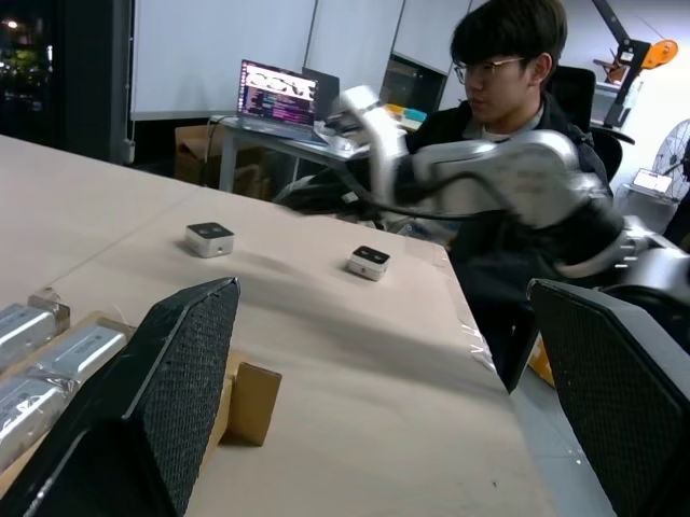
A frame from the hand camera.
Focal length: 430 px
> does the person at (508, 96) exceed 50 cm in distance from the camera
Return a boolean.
True
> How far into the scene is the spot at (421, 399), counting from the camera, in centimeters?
It's 32.3 cm away.
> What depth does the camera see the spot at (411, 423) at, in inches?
Estimated at 11.7 in.
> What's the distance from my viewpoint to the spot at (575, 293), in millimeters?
It's roughly 88 mm from the lens.
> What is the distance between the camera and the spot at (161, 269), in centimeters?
Looks like 40.5 cm.
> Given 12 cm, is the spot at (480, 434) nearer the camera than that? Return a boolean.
False
